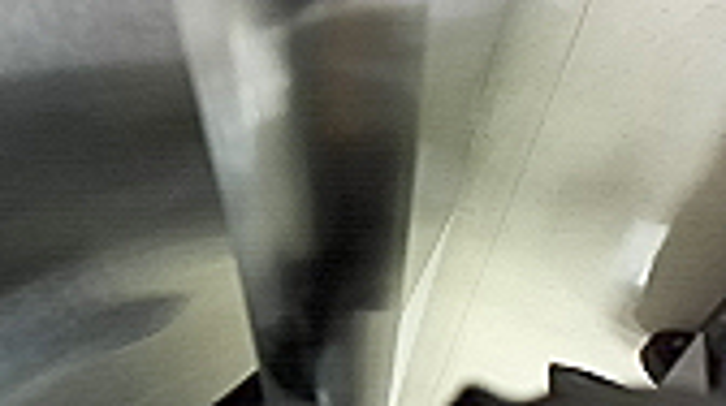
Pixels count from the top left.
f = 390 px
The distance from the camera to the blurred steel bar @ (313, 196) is 7 cm.
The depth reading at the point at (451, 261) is 100 cm.
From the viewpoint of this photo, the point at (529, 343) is 101 cm away.
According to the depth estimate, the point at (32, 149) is 8 cm from the camera.
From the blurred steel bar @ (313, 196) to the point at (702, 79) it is 80 cm.
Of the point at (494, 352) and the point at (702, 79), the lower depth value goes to the point at (702, 79).
